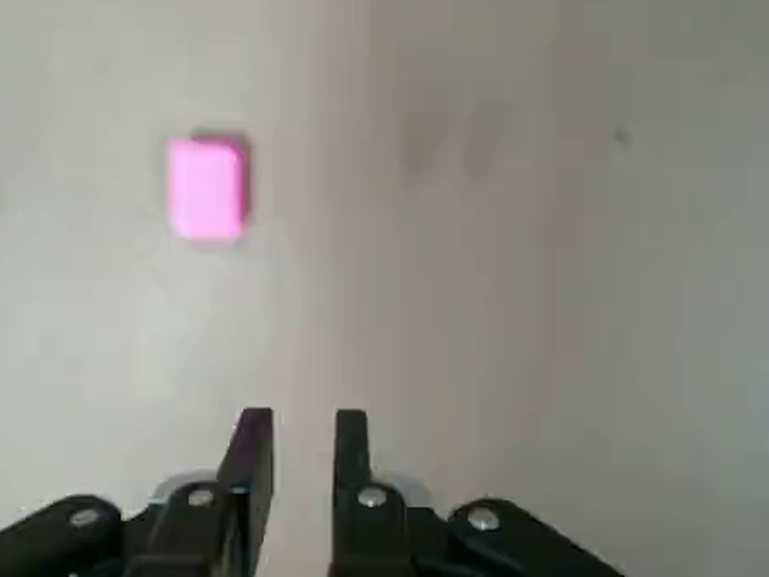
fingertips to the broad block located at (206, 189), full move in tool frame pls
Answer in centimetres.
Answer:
4.1 cm left; 5.5 cm up; 8.5 cm forward
